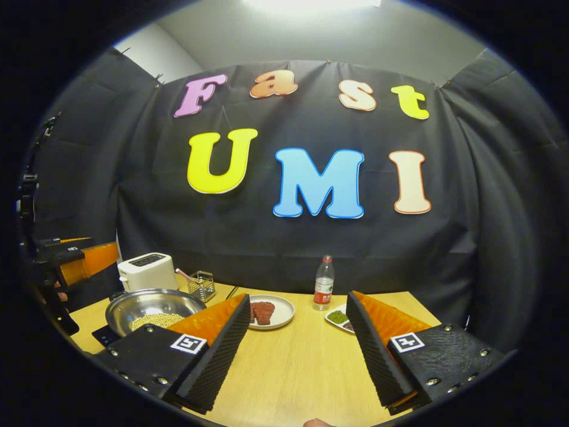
camera to pixel column 351, row 353 distance pls
Use a full sentence.
Answer: The camera sees pixel column 351, row 353 at a depth of 0.328 meters.
Would you say the white toaster at column 147, row 270 is behind the pot at column 153, row 308, depth-wise, from the camera's view? Answer yes or no.
Answer: yes
Is the plastic bottle at column 323, row 284 less than 1 meter away from where the picture was taken? Answer yes or no.
Answer: yes
Quick check: how far is pixel column 329, row 273 from the pot at column 153, row 308? Use a full sentence.
Answer: Going straight from pixel column 329, row 273 to the pot at column 153, row 308 covers 0.562 meters.
farther from camera: pixel column 391, row 133 or pixel column 191, row 252? Use a full sentence.
Answer: Between pixel column 391, row 133 and pixel column 191, row 252, the one lying at greater depth is pixel column 191, row 252.
Looking at this photo, what's the depth of pixel column 329, row 86? Use a full sentence.
Answer: Pixel column 329, row 86 appears at a camera distance of 0.697 meters.
Quick one: depth of pixel column 379, row 167? Tell me briefly.
Answer: Pixel column 379, row 167 is at a depth of 0.655 meters.
Say the depth of pixel column 329, row 273. Use a full sentence.
Answer: Measured from the camera, pixel column 329, row 273 is 0.569 meters away.
